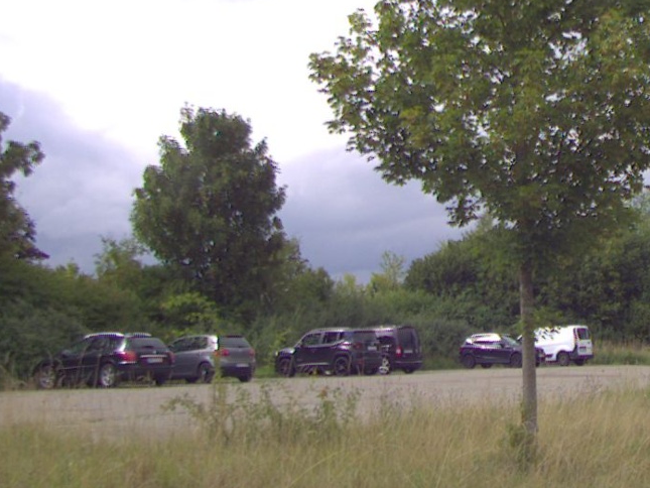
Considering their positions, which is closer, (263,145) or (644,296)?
(263,145)

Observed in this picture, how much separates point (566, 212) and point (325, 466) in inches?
132

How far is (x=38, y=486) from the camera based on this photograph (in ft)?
26.0

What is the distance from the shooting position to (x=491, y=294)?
54.4 metres

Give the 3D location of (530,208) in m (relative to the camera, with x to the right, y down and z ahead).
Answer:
(1.96, -0.33, 9.33)

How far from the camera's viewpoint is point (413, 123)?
9.33 meters

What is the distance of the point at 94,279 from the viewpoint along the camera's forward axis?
39534 millimetres

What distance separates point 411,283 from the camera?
56.9m

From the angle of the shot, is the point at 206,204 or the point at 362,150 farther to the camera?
the point at 206,204

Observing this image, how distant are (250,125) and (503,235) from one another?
3620 centimetres

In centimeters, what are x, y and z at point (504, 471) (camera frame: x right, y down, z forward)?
(162, 197, 879)

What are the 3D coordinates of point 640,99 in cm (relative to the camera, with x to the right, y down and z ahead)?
(319, -142, 990)

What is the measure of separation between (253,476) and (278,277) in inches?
1636

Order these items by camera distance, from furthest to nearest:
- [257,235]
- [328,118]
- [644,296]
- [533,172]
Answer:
1. [644,296]
2. [257,235]
3. [328,118]
4. [533,172]

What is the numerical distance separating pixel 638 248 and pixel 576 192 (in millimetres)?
46439

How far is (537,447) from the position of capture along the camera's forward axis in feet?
32.7

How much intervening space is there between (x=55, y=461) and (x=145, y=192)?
36813mm

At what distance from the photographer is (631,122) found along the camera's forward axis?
9.55 meters

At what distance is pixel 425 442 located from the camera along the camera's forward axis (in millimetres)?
9796

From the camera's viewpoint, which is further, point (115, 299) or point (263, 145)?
point (263, 145)

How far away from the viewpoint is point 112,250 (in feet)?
141

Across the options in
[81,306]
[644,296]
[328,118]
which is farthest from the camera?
[644,296]

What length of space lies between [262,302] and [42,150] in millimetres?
11994
